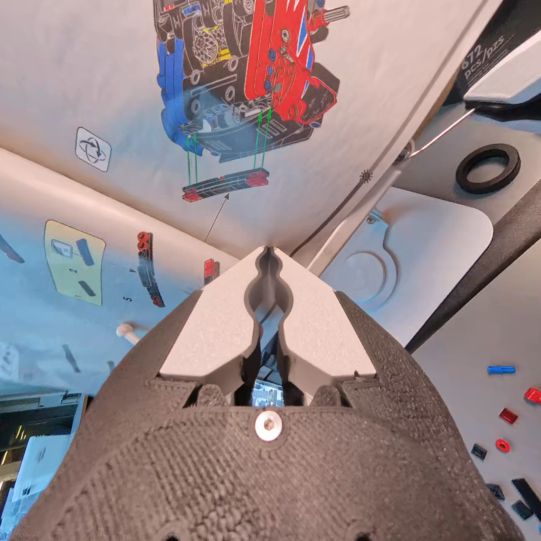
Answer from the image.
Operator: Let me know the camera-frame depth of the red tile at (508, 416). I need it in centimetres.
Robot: 17.7 cm from the camera.
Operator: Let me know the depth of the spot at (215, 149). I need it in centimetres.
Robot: 11.3 cm from the camera.
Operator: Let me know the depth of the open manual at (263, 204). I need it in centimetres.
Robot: 12.6 cm from the camera.
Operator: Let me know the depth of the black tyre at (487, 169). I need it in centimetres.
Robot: 21.6 cm from the camera.
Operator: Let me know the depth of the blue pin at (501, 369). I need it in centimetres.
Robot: 18.1 cm from the camera.
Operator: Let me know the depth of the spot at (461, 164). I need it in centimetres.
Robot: 22.2 cm from the camera.
